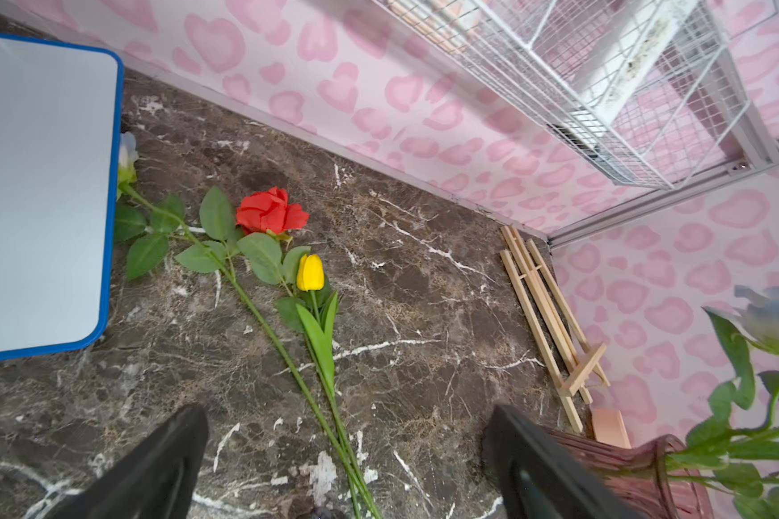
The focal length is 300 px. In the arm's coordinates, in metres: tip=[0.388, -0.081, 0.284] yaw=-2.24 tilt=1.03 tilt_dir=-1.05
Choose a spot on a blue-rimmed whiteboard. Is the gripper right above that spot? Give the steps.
Blue-rimmed whiteboard: pixel (24, 99)
Where the gripper would land: (205, 411)
Gap right in the image ≈ -0.215 m
Gap up in the image ≈ 0.254 m
Image right, in the arm's axes = (cos(yaw), sin(yaw)) = (cos(-2.24), sin(-2.24)) = (-0.620, -0.784)
Image up, in the arm's axes = (-sin(yaw), cos(yaw)) = (0.784, -0.620)
Move = gap right · image right + gap up · image up = -0.215 · (-0.620, -0.784) + 0.254 · (0.784, -0.620) = (0.332, 0.011) m
Goal = tip + move = (0.388, -0.081) + (0.332, 0.011) = (0.720, -0.070) m
Length of the move = √(0.332² + 0.011²) = 0.332 m
Lined up (within 0.02 m)? 0.332 ≥ 0.02, so no
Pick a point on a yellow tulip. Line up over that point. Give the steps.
Yellow tulip: pixel (310, 272)
Where the gripper would land: (205, 411)
Gap right in the image ≈ 0.090 m
Gap up in the image ≈ 0.146 m
Image right, in the arm's axes = (cos(yaw), sin(yaw)) = (cos(-2.24), sin(-2.24)) = (-0.620, -0.784)
Image up, in the arm's axes = (-sin(yaw), cos(yaw)) = (0.784, -0.620)
Move = gap right · image right + gap up · image up = 0.090 · (-0.620, -0.784) + 0.146 · (0.784, -0.620) = (0.059, -0.161) m
Goal = tip + move = (0.388, -0.081) + (0.059, -0.161) = (0.447, -0.242) m
Length of the move = √(0.059² + (-0.161)²) = 0.171 m
Already lined up (within 0.02 m)? 0.171 ≥ 0.02, so no
